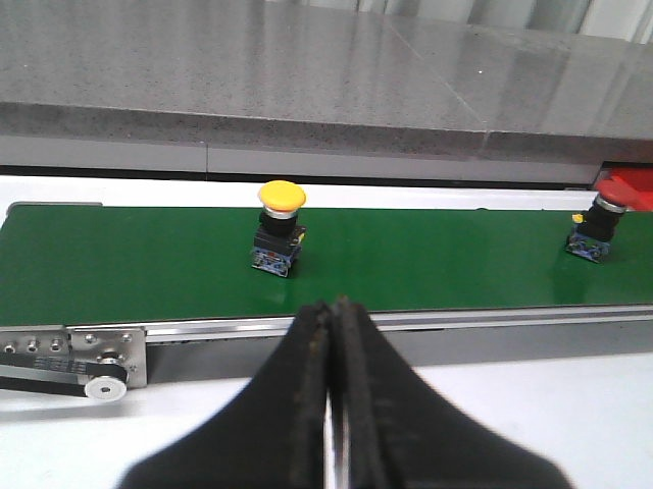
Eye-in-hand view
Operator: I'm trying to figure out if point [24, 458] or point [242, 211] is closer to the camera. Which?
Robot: point [24, 458]
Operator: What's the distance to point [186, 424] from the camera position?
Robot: 15.1 inches
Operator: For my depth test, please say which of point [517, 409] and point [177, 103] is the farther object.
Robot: point [177, 103]
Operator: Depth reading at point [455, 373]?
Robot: 18.1 inches
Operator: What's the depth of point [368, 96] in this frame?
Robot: 28.8 inches
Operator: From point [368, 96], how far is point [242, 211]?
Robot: 12.8 inches
